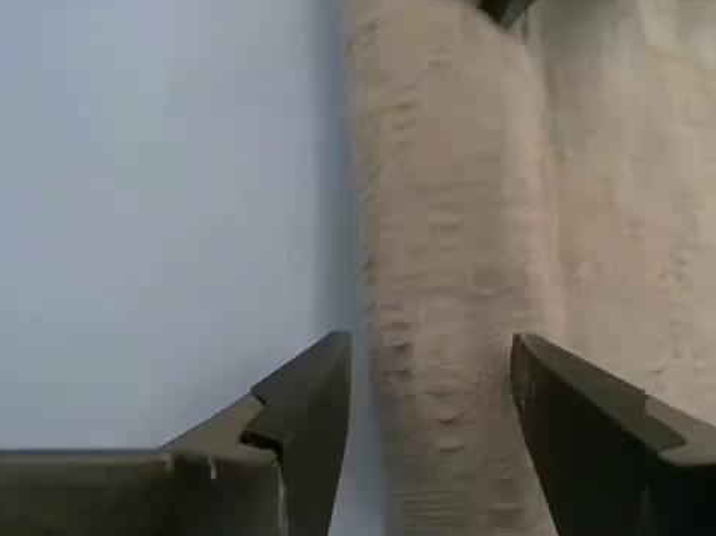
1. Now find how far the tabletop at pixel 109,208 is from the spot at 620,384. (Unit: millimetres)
They're about 147 mm apart.
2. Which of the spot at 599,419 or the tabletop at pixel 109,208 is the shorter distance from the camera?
The spot at 599,419 sits closer.
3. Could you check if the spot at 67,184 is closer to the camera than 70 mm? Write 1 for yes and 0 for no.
0
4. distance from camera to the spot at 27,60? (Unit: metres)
It's roughly 0.161 m from the lens.
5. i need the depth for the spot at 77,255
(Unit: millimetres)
Roughly 146 mm.
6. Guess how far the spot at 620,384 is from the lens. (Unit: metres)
About 0.076 m from the camera.
